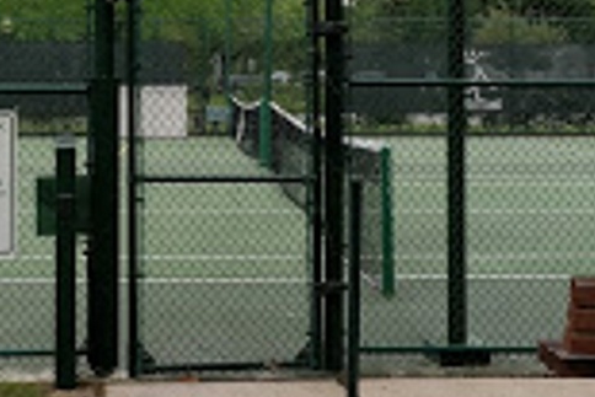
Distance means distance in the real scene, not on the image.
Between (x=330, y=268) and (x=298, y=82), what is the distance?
5.54 metres

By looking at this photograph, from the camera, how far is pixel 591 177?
927 inches

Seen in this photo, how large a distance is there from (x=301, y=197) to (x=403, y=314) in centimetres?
839

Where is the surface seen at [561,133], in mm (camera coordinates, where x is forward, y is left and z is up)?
(20952, -3703, 923)

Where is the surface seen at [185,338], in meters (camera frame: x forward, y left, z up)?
(9.52, 0.72, -0.89)

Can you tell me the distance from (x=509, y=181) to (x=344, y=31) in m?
15.1

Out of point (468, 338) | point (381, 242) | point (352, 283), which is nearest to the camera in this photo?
point (352, 283)

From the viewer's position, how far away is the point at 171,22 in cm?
2124

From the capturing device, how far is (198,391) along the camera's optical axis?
7692mm

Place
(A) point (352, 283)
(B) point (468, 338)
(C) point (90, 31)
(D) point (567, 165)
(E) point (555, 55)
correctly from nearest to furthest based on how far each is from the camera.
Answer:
(A) point (352, 283) → (C) point (90, 31) → (B) point (468, 338) → (E) point (555, 55) → (D) point (567, 165)

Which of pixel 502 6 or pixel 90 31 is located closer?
pixel 90 31

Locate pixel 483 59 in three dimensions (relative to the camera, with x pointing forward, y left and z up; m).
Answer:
(20.08, -2.52, 1.88)

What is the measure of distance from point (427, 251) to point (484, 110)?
168 centimetres

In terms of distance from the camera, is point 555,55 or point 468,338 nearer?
point 468,338

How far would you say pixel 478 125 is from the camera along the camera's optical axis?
2093 centimetres

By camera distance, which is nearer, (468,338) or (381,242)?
(468,338)

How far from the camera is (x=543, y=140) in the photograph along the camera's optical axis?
21.8 m

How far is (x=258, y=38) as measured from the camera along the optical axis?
75.5 feet

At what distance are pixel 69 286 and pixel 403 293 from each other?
14.6 feet

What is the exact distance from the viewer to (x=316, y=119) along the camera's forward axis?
784 cm

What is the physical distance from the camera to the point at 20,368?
8.39m

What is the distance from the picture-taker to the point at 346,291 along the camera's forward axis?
328 inches

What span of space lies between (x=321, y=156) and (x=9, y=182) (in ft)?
5.57
